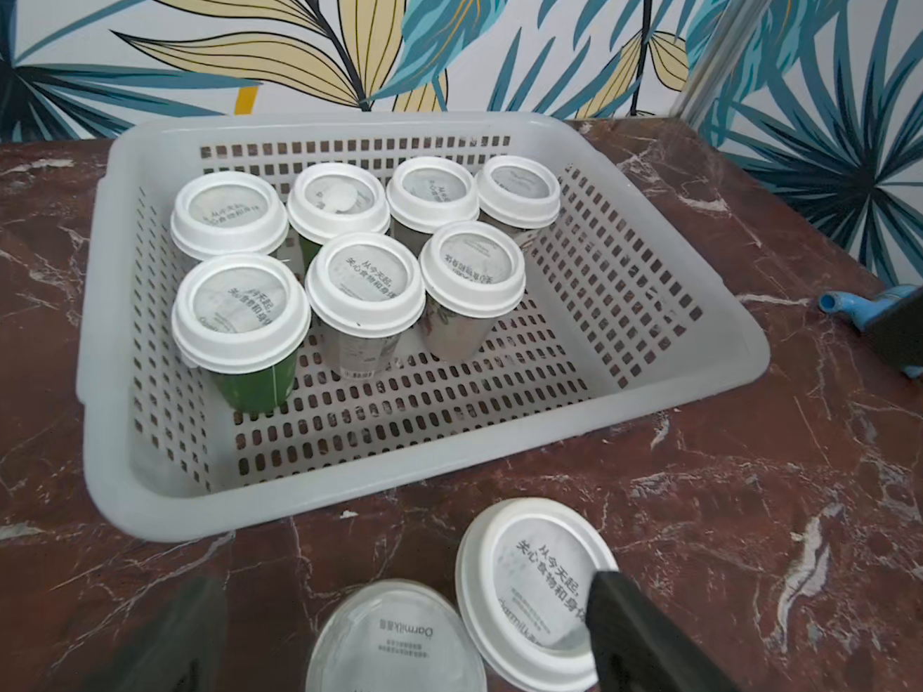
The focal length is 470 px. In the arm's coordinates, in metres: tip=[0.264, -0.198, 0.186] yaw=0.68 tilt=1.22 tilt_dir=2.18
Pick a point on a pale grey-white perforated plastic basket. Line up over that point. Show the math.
Pale grey-white perforated plastic basket: pixel (626, 336)
Spot straight below the gripper: (344, 687)
Offset right in the image ≈ 0.190 m
Offset up in the image ≈ 0.201 m
Image right, in the arm's axes = (cos(yaw), sin(yaw)) = (cos(0.68), sin(0.68)) = (0.778, 0.629)
Image up, in the arm's axes = (-sin(yaw), cos(yaw)) = (-0.629, 0.778)
Move = offset right × image right + offset up × image up = 0.190 × (0.778, 0.629) + 0.201 × (-0.629, 0.778) = (0.021, 0.276) m
Target = tip + move = (0.264, -0.198) + (0.021, 0.276) = (0.285, 0.078) m
Distance to move = √(0.021² + 0.276²) = 0.277 m
Already lined up (within 0.02 m)? 0.277 ≥ 0.02, so no
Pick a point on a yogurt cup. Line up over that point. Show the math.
Yogurt cup: pixel (364, 277)
Spot straight below the gripper: (344, 687)
Offset right in the image ≈ -0.005 m, ignoring height (the point only appears right of the landing spot because of the viewpoint)
Offset up in the image ≈ 0.192 m
Image right, in the arm's axes = (cos(yaw), sin(yaw)) = (cos(0.68), sin(0.68)) = (0.778, 0.629)
Image up, in the arm's axes = (-sin(yaw), cos(yaw)) = (-0.629, 0.778)
Move = offset right × image right + offset up × image up = -0.005 × (0.778, 0.629) + 0.192 × (-0.629, 0.778) = (-0.125, 0.146) m
Target = tip + move = (0.264, -0.198) + (-0.125, 0.146) = (0.139, -0.052) m
Distance to move = √((-0.125)² + 0.146²) = 0.192 m
Already lined up (within 0.02 m)? 0.192 ≥ 0.02, so no
